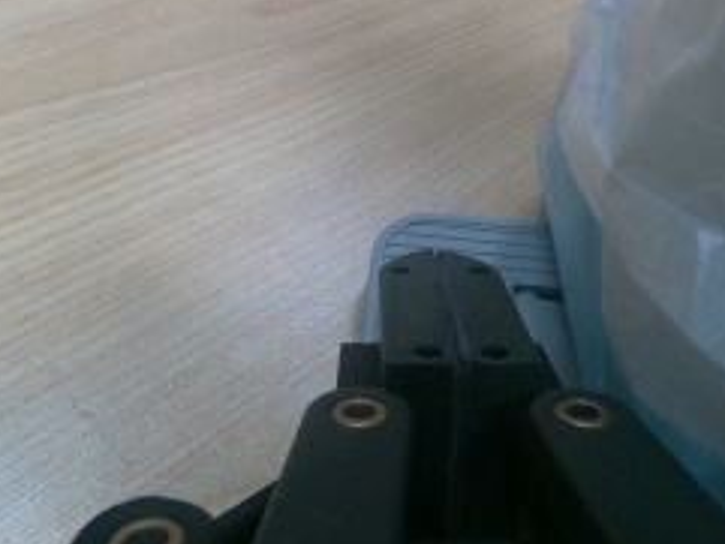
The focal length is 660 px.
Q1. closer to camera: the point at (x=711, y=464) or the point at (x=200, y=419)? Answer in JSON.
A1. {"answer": "point at (x=711, y=464)"}

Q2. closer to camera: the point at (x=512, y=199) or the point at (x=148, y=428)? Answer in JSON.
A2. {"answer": "point at (x=148, y=428)"}

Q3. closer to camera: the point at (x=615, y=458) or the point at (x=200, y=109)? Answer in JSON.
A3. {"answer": "point at (x=615, y=458)"}

